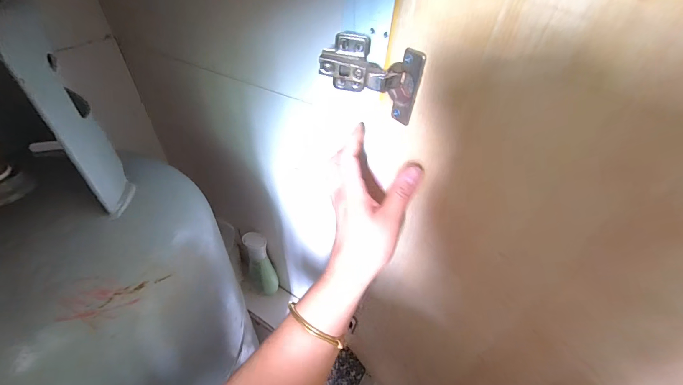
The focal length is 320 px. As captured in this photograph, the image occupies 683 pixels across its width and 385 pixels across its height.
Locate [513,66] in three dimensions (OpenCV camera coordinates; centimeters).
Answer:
(11.2, -8.2, 20.7)

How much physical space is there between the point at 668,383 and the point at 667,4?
0.763ft

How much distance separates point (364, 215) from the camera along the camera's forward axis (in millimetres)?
286

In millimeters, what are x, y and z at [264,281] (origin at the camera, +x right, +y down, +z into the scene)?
(-165, 191, 679)

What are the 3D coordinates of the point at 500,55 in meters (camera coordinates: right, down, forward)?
(0.105, -0.091, 0.210)

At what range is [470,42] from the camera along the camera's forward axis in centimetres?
22.2

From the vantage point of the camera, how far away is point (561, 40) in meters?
0.184

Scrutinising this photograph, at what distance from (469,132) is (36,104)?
31.3 cm

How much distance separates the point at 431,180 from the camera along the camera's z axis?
0.296 metres

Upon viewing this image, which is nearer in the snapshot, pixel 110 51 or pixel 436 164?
pixel 436 164

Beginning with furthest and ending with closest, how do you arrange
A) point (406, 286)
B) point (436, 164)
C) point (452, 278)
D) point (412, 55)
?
point (406, 286) → point (452, 278) → point (436, 164) → point (412, 55)

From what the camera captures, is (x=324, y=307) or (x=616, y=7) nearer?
(x=616, y=7)

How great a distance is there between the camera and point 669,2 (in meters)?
0.150

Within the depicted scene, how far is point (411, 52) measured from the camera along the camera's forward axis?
25.7cm

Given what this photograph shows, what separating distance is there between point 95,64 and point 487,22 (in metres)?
0.565

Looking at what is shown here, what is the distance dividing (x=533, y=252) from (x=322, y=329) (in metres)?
0.183

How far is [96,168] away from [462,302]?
0.368 m

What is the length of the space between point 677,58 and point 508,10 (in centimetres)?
8.8

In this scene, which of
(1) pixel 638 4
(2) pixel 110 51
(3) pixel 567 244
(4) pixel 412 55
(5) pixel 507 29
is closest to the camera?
(1) pixel 638 4

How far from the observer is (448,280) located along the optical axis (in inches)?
13.15

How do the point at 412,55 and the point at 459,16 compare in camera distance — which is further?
the point at 412,55

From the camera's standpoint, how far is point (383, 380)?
0.575m

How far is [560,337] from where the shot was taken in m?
0.262
